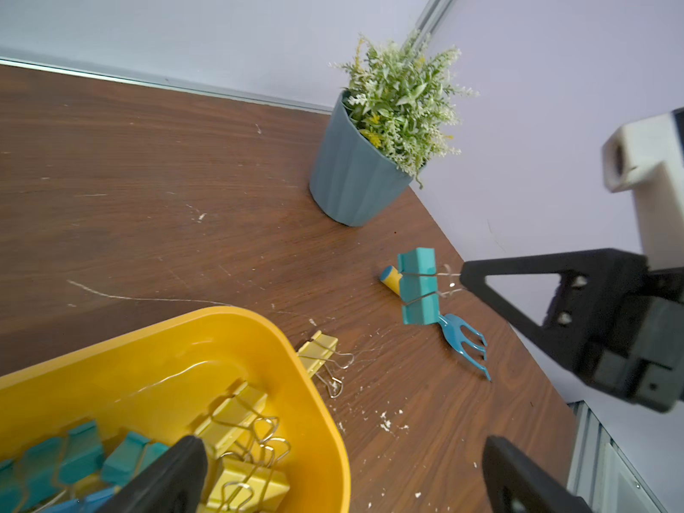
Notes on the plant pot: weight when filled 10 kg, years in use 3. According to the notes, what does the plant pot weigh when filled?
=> The notes say it weighs 10 kg when filled.
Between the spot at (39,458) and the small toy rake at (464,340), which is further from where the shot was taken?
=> The small toy rake at (464,340).
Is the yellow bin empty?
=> No, it has clips in it.
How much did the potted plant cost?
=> The photo can't tell me what the plant cost.
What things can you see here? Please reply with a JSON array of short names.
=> ["yellow bin", "binder clips", "potted plant", "small toy fork or rake", "robot gripper", "wooden surface"]
